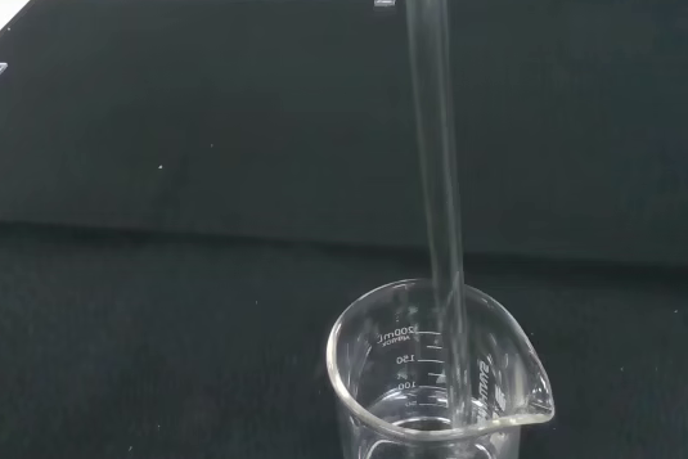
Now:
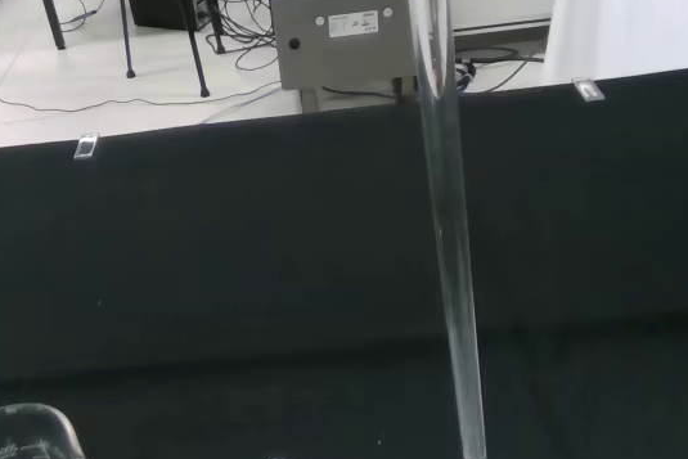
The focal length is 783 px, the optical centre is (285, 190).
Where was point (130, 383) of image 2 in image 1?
[482, 271]
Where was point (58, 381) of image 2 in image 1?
[391, 253]
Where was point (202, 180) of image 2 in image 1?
[537, 44]
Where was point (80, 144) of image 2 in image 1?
out of view
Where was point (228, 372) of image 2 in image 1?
[611, 279]
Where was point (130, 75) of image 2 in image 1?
out of view
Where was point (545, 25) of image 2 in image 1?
out of view
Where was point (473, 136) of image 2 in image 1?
out of view
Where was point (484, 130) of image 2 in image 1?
out of view
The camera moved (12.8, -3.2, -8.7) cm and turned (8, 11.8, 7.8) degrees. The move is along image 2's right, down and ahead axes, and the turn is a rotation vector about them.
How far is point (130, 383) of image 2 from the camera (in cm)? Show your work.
Match in image 1: (482, 271)
Lens distortion: small
Corrected for the turn = (482, 271) rotated by (-8, -11.8, -7.8) degrees = (336, 363)
Disparity in x = 336 - 130 = 206 px
Pixels from centre = 336 - 285 = 51 px
Depth = (focal length * move right - pixels from centre * move ahead) / disparity = (783 * 12.8 - 51 * (-8.7)) / 206 = (10022.4 - (-443.7)) / 206 = 10466.1 / 206 = 50.8 cm
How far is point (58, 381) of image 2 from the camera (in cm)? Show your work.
Match in image 1: (391, 253)
Lens distortion: small
Corrected for the turn = (391, 253) rotated by (-8, -11.8, -7.8) degrees = (245, 360)
Disparity in x = 245 - 58 = 187 px
Pixels from centre = 245 - 285 = -40 px
Depth = (focal length * move right - pixels from centre * move ahead) / disparity = (783 * 12.8 - (-40) * (-8.7)) / 187 = (10022.4 - 348) / 187 = 9674.4 / 187 = 51.7 cm
